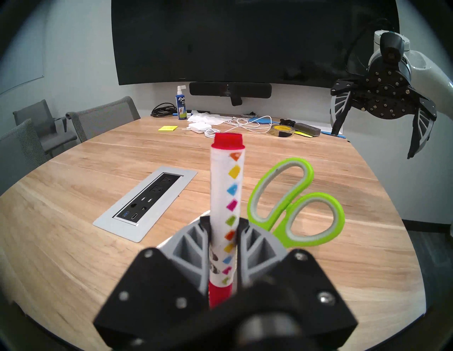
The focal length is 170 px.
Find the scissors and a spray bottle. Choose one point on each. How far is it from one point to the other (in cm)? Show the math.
Scissors: at (290, 240), depth ≈ 13.5 cm
Spray bottle: at (180, 98), depth ≈ 94.8 cm
Gap across the image ≈ 57.7 cm
Depth gap = 94.8 - 13.5 = 81.3 cm
Distance = √(gap across the image² + depth gap²) = √(57.7² + 81.3²) = 99.7 cm
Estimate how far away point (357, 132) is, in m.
0.95
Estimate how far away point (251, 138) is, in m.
0.72
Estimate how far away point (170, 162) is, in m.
0.52
